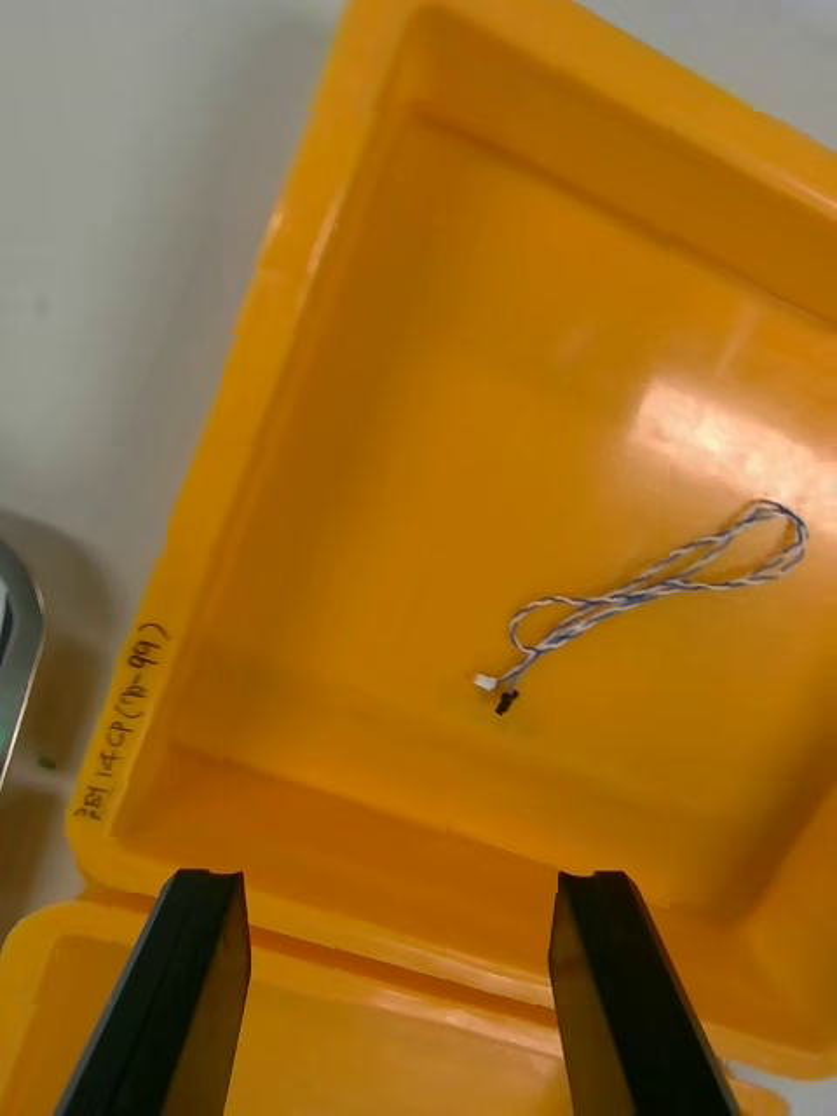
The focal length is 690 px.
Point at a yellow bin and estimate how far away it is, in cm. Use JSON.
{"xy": [487, 311], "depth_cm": 25.7}
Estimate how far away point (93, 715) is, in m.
0.297
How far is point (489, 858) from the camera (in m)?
0.322
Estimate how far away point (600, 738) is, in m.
0.313
